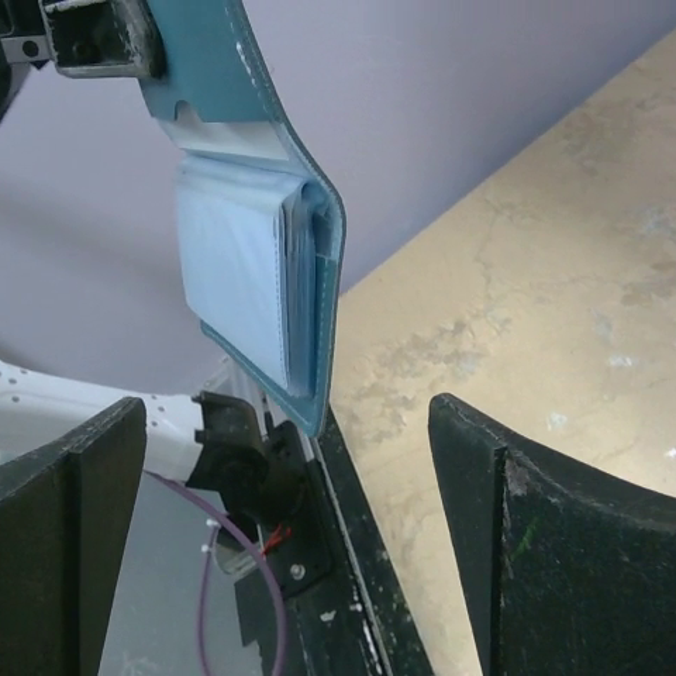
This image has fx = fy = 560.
lateral offset of the blue leather located at (216, 76) from the gripper fingers? (in centimeters)
Left 1.8 cm.
In gripper-forward terms, how far away is the blue leather located at (216, 76) from the tips?
[1] 11.8 cm
[2] 6.3 cm
2
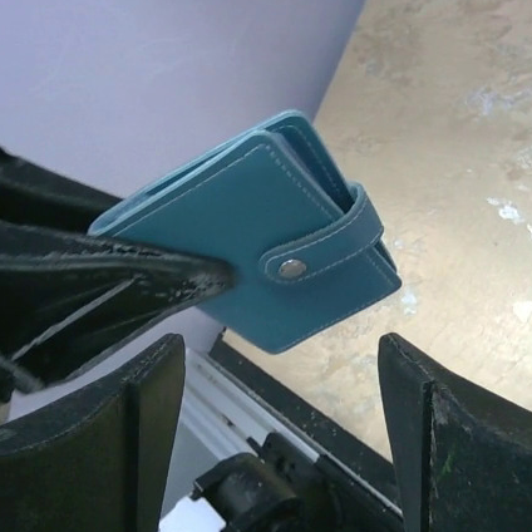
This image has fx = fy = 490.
lateral offset of the wallet located at (266, 205) from the gripper fingers? (in centimeters)
Left 0.4 cm.
In gripper-forward terms, how far away is the wallet located at (266, 205) from the tips?
[1] 2.0 cm
[2] 1.0 cm
[3] 3.9 cm
3
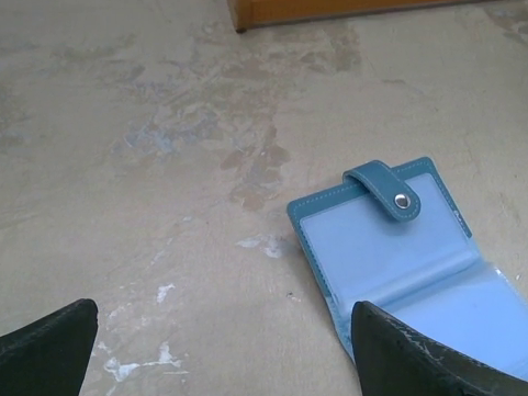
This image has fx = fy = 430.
lateral offset of the card holder located at (385, 236) from the gripper fingers?
[1] right 8.9 cm
[2] left 8.9 cm
1
In gripper-forward terms, how far away is the card holder located at (385, 236) from the tips?
[1] 8.7 cm
[2] 5.2 cm
[3] 3.1 cm
[4] 14.7 cm
1
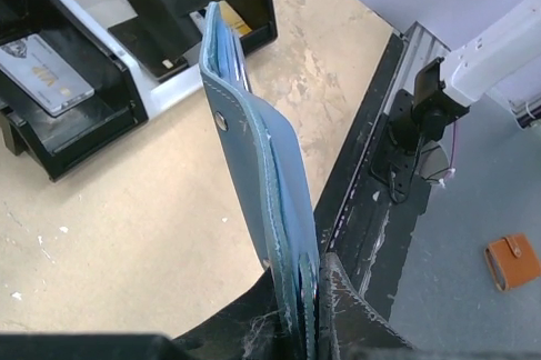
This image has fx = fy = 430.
lateral offset of the blue leather located at (259, 142) from the gripper fingers? (in centimeters)
Left 1.1 cm.
